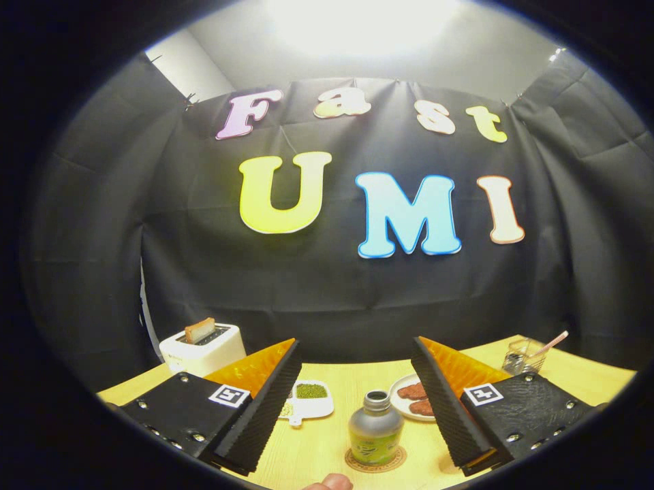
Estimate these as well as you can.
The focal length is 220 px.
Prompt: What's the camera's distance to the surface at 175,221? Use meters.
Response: 0.691

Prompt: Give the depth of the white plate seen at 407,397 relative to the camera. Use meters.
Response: 0.307

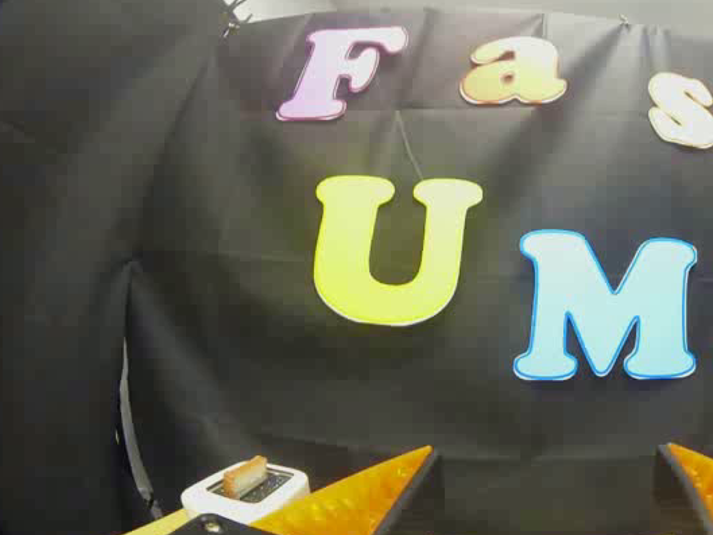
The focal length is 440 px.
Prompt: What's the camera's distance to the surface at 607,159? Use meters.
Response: 0.710

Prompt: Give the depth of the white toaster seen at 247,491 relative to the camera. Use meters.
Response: 0.531

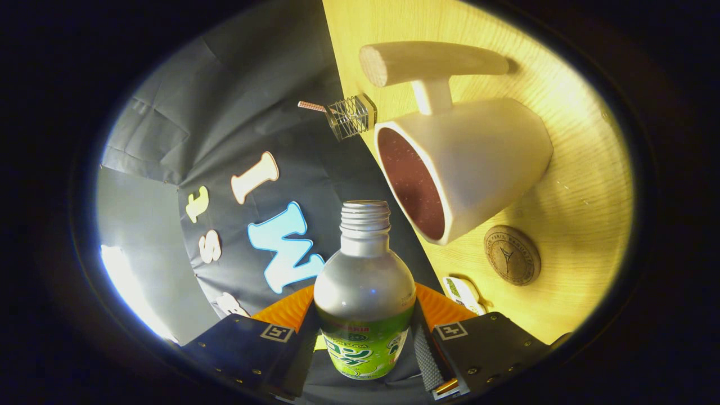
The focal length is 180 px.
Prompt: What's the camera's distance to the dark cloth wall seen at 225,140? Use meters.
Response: 0.669

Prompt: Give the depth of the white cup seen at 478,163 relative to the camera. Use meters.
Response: 0.055

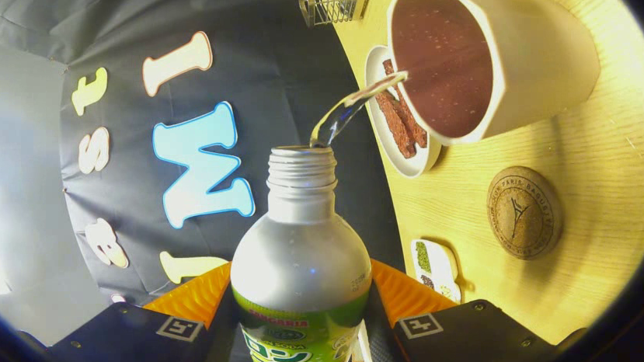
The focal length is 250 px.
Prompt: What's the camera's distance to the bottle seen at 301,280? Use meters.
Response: 0.089

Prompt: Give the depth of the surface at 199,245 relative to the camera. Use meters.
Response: 0.638

